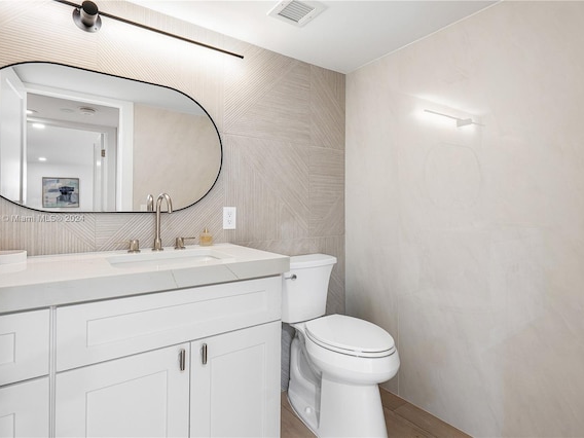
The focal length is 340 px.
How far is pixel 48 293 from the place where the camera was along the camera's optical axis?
0.95m

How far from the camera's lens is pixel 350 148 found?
2.39 meters

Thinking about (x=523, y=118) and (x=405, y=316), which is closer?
(x=523, y=118)

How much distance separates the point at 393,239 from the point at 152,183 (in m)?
1.42

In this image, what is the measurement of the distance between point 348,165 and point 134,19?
153 centimetres

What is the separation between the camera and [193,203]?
176 cm

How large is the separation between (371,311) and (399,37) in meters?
1.66

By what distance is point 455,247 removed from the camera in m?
1.80

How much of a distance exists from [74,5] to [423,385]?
255cm

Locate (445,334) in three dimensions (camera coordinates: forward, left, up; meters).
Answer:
(1.84, -0.83, -0.62)

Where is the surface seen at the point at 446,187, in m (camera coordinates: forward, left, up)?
(1.83, -0.83, 0.17)

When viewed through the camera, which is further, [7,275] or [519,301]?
[519,301]

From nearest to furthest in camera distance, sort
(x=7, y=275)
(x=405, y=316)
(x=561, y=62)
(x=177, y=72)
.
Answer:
(x=7, y=275)
(x=561, y=62)
(x=177, y=72)
(x=405, y=316)

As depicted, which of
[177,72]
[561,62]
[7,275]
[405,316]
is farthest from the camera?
[405,316]

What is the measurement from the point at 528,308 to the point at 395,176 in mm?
960

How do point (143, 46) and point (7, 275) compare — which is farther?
point (143, 46)

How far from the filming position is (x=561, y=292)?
1433 mm

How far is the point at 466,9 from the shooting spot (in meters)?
1.68

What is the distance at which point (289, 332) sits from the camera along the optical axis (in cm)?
214

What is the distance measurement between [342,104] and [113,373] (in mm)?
2098

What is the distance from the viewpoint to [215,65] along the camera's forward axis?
184 centimetres

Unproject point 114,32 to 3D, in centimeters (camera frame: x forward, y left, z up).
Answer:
(155, 83, 87)

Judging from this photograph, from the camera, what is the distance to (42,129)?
1.40 m
